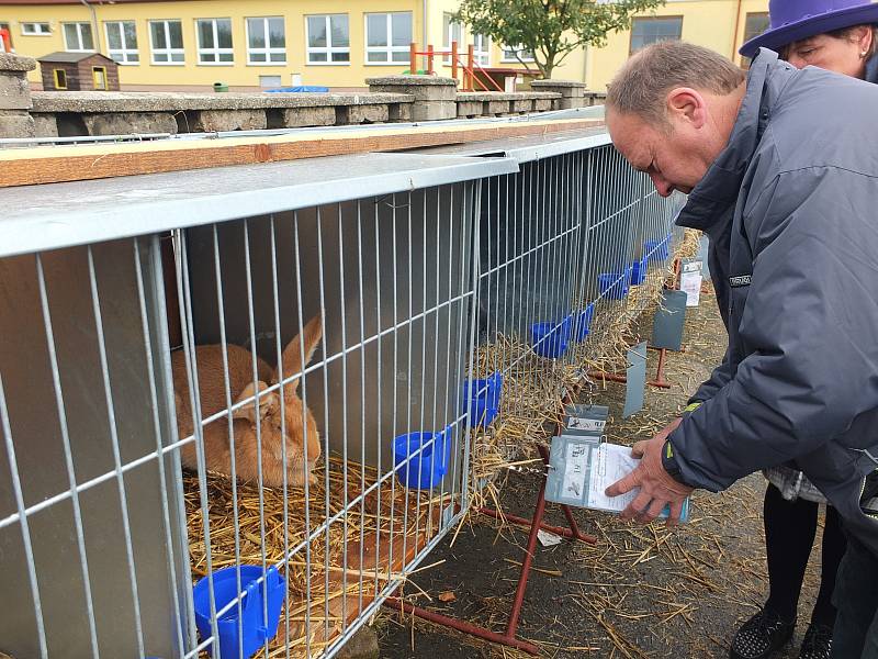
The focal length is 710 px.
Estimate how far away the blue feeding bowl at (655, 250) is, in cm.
573.0
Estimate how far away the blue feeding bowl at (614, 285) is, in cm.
433.2
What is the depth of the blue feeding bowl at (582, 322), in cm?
379.9
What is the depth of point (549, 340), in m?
3.363
